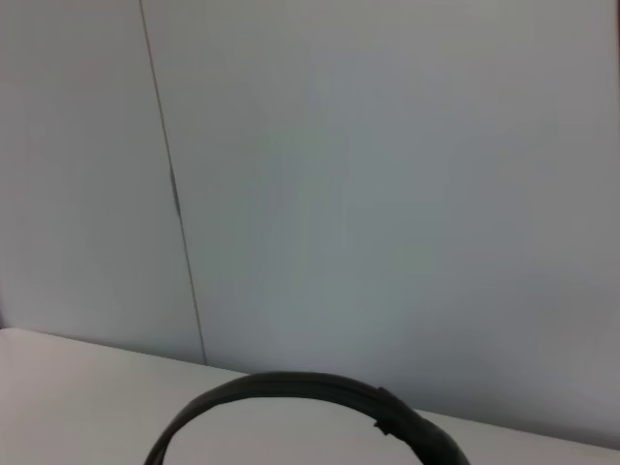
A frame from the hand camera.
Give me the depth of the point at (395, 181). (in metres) 0.453 meters
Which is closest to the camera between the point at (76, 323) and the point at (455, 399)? the point at (455, 399)
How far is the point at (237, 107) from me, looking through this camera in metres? 0.520 meters
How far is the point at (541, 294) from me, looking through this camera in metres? 0.412 meters
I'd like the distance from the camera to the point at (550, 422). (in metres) 0.428 meters
